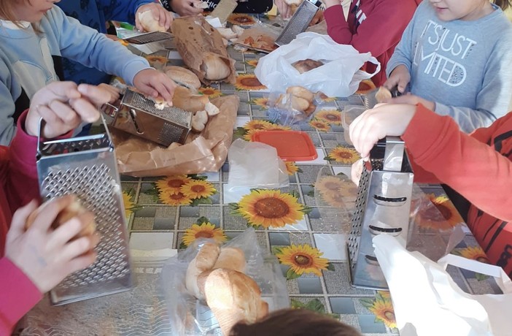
To pick up the box grater located at (x=95, y=196), how wide is it across? Round it.

0.1 meters.

How far would I have to move to get from the box grater located at (x=95, y=196) to the plastic bag located at (x=322, y=76) in a straight line? Round it.

0.7 meters.

Work out how far the box grater located at (x=95, y=196) is from the camera's viewpoint. Round it.

0.9 meters.

